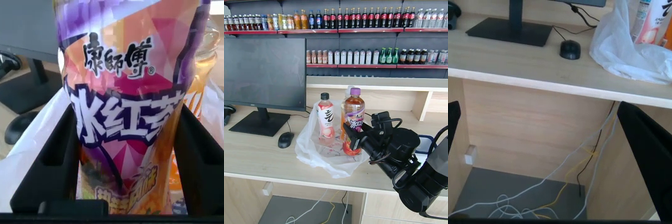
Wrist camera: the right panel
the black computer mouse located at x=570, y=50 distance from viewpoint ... 52 cm
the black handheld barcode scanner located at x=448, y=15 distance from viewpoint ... 59 cm
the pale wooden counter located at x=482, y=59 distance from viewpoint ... 44 cm
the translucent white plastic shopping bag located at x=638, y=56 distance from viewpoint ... 47 cm
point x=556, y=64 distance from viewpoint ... 48 cm
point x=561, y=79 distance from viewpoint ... 42 cm
